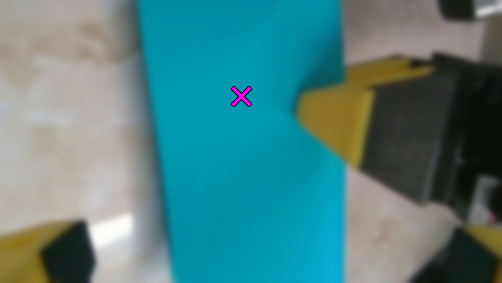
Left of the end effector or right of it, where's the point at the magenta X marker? left
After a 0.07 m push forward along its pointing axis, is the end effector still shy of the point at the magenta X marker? Yep
